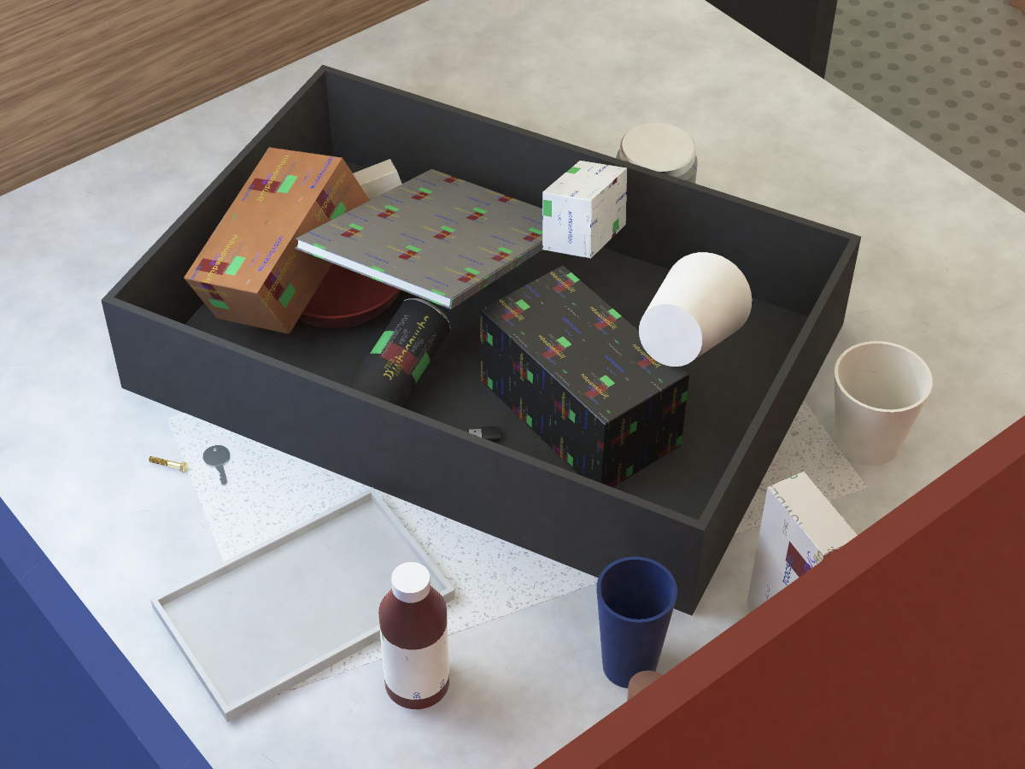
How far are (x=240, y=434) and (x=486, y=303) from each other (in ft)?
0.957

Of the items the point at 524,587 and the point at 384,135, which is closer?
the point at 524,587

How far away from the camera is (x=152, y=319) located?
5.213ft

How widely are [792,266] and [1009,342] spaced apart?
0.233 metres

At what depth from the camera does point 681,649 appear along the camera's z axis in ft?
4.889

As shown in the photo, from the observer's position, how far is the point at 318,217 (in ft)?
5.421

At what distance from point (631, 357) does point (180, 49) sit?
681 mm

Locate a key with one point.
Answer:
(217,460)

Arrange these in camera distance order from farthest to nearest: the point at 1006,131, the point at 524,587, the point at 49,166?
1. the point at 1006,131
2. the point at 49,166
3. the point at 524,587

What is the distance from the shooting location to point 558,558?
1549 millimetres

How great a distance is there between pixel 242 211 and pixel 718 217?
0.468 m

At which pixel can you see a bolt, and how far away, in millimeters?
(169, 463), 1619 millimeters

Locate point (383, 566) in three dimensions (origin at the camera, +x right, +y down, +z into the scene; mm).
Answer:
(-114, 161, 1544)

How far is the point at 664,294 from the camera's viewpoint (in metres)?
1.573

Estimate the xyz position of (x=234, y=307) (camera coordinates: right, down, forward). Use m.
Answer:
(-0.264, -0.073, 1.652)

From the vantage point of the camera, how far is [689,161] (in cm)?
178.4

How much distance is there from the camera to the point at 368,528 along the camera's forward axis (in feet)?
5.161

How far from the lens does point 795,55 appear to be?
8.713 feet

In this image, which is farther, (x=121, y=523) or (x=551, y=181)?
(x=551, y=181)
